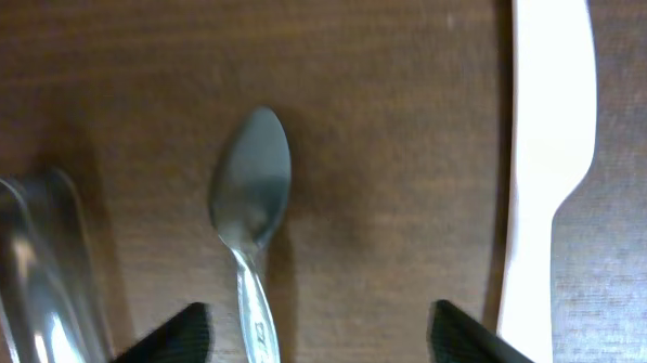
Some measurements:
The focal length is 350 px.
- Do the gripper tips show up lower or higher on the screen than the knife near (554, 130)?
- lower
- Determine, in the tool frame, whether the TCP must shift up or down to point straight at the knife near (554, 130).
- up
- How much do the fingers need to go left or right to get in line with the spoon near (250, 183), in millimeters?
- left: 24 mm
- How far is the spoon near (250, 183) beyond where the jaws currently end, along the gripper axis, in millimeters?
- 38 mm
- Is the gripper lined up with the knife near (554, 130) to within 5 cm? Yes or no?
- no
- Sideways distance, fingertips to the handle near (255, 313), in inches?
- left: 1.0 in
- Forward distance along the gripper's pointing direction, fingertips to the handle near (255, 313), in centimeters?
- 2.6 cm
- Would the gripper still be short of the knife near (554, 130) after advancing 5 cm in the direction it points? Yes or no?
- no
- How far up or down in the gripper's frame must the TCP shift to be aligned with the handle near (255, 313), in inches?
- down: 0.9 in
